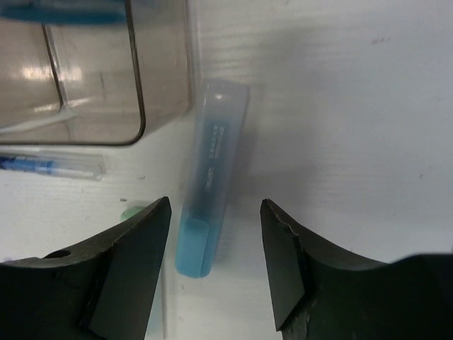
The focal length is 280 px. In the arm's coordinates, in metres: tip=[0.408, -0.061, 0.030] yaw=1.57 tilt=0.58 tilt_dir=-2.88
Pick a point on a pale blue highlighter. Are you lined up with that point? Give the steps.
Pale blue highlighter: pixel (221, 113)
Going straight down, the gripper lands at: (217, 200)
Error right in the image ≈ 0.001 m
Error up in the image ≈ 0.047 m
Image right, in the arm's axes = (cos(yaw), sin(yaw)) = (cos(1.57), sin(1.57)) = (0.001, 1.000)
Image up, in the arm's axes = (-sin(yaw), cos(yaw)) = (-1.000, 0.001)
Move = error right × image right + error up × image up = 0.001 × (0.001, 1.000) + 0.047 × (-1.000, 0.001) = (-0.047, 0.001) m
Target = tip + move = (0.408, -0.061) + (-0.047, 0.001) = (0.361, -0.060) m
Distance to move = √((-0.047)² + 0.001²) = 0.047 m
Lined up (within 0.02 m)? 0.047 ≥ 0.02, so no
